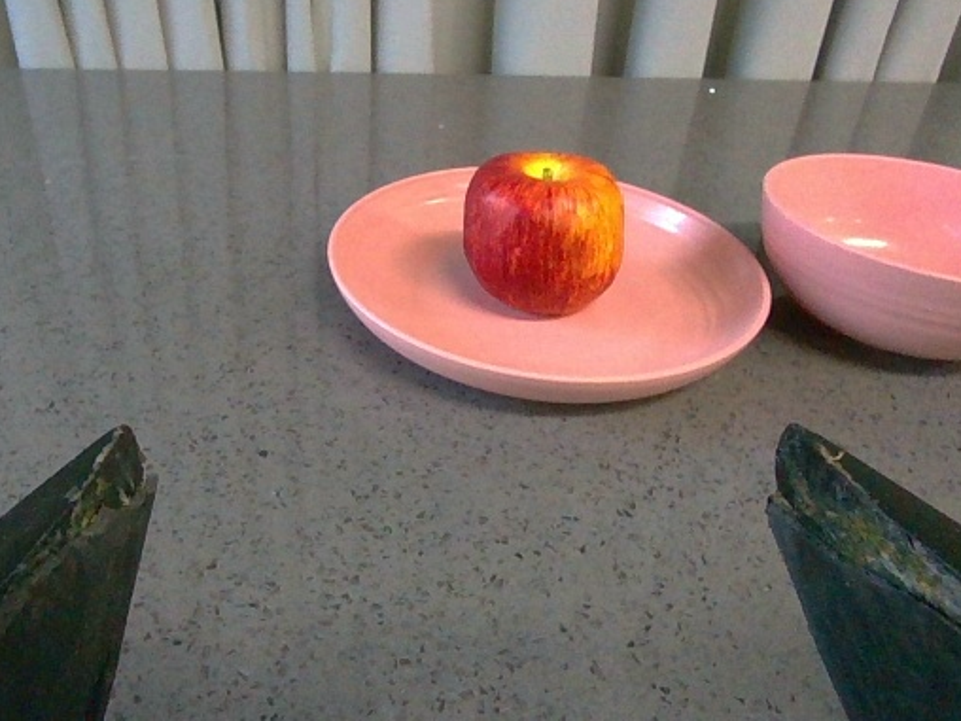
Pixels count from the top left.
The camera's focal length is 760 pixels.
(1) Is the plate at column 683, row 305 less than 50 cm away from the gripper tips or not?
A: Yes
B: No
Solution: A
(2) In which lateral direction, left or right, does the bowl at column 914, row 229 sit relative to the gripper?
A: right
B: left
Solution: A
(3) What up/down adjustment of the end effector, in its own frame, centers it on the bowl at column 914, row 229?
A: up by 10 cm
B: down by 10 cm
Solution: B
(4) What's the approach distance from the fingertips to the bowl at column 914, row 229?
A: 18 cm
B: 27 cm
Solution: B
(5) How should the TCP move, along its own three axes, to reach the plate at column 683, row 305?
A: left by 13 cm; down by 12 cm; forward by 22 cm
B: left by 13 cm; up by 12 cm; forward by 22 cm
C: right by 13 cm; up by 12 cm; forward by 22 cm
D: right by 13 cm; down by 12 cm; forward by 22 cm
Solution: D
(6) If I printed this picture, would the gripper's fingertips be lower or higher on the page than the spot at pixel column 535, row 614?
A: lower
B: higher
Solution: B
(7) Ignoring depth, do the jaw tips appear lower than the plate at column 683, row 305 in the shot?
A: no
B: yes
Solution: B
